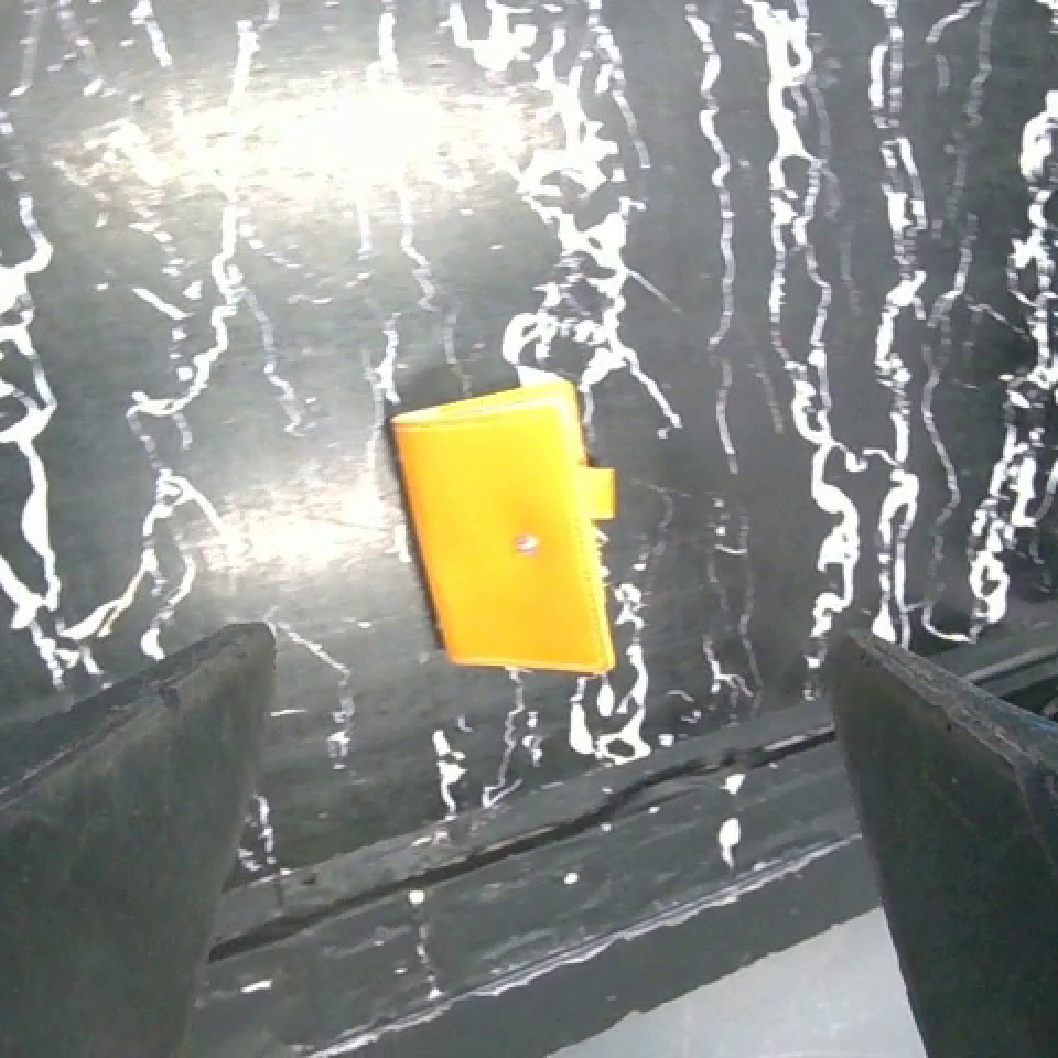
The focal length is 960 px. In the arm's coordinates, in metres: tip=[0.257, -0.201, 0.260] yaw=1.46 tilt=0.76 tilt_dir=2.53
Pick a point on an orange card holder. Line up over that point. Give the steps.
Orange card holder: pixel (505, 490)
Spot straight below the gripper: (294, 454)
Error right in the image ~ 0.070 m
Error up in the image ~ -0.011 m
Image right, in the arm's axes = (cos(yaw), sin(yaw)) = (cos(1.46), sin(1.46)) = (0.111, 0.994)
Image up, in the arm's axes = (-sin(yaw), cos(yaw)) = (-0.994, 0.111)
Move = error right * image right + error up * image up = 0.070 * (0.111, 0.994) + (-0.011) * (-0.994, 0.111) = (0.019, 0.068) m
Target = tip + move = (0.257, -0.201) + (0.019, 0.068) = (0.276, -0.133) m
Distance to move = sqrt(0.019**2 + 0.068**2) = 0.071 m
Lined up before moving (within 0.02 m)? 0.071 >= 0.02, so no
